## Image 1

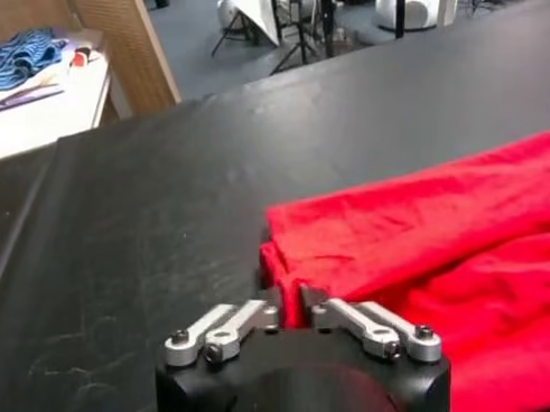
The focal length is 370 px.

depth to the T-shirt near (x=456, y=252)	23.7 centimeters.
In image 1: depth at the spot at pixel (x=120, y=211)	38.8 centimeters.
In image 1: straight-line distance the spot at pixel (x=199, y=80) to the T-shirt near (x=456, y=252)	283.5 centimeters.
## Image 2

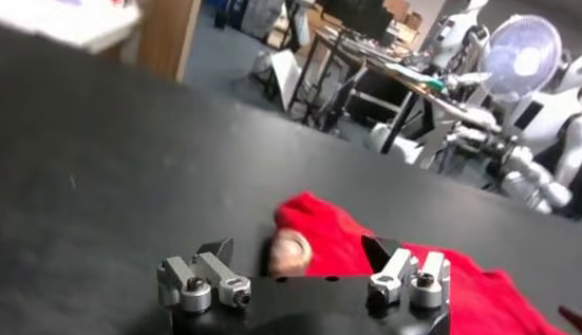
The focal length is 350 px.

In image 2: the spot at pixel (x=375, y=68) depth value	212.6 centimeters.
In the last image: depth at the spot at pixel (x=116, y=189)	27.1 centimeters.
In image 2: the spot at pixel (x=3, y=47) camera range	39.6 centimeters.
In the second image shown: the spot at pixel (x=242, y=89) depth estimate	326.4 centimeters.
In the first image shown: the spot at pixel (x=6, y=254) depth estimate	37.0 centimeters.
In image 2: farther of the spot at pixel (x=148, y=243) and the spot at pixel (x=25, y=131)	The spot at pixel (x=25, y=131).
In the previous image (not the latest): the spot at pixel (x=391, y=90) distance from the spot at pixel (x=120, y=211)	35.9 centimeters.
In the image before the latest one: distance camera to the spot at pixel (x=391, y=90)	47.3 centimeters.
